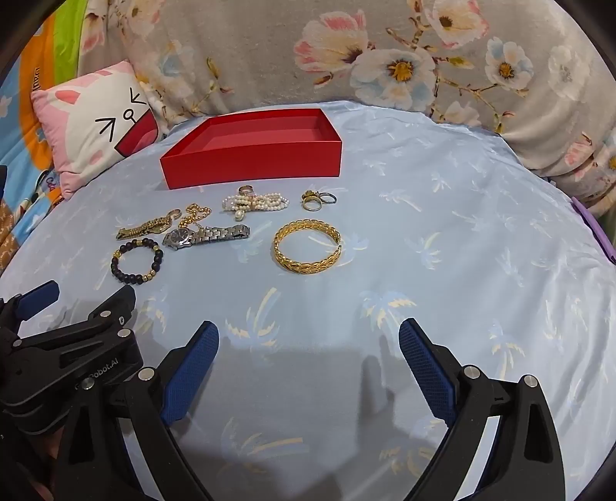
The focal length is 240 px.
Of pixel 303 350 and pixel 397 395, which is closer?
pixel 397 395

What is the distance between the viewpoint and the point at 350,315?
15.3 cm

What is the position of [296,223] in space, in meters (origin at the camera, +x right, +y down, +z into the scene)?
(-0.012, -0.033, 0.214)

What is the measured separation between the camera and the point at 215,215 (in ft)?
0.771

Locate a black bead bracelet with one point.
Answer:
(137, 262)

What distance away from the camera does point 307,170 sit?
28.7 centimetres

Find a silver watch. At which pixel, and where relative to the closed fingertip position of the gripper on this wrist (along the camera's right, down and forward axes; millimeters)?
(206, 234), offset (-95, -59, 72)

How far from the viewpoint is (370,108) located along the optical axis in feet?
1.647

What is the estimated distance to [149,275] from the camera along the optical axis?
0.169 m

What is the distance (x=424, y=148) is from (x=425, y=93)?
241mm

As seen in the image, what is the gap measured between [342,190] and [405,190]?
84 millimetres

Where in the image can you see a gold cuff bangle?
(307, 247)

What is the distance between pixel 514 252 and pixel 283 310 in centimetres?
26.0

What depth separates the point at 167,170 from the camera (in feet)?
0.862

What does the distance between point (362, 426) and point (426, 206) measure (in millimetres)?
240

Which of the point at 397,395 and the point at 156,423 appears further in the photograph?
the point at 397,395

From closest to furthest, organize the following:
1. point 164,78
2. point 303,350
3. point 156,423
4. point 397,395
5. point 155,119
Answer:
point 156,423
point 397,395
point 303,350
point 164,78
point 155,119

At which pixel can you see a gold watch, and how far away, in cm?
(148,226), 21.3 cm

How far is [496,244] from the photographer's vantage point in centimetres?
20.7

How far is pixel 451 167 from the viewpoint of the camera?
0.333 m

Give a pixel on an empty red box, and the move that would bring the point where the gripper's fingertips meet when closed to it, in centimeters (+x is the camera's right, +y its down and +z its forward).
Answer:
(254,158), offset (-6.9, -16.0, 14.0)

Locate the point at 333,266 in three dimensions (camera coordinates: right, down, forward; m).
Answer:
(0.019, 0.005, 0.185)

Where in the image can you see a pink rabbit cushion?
(96, 123)
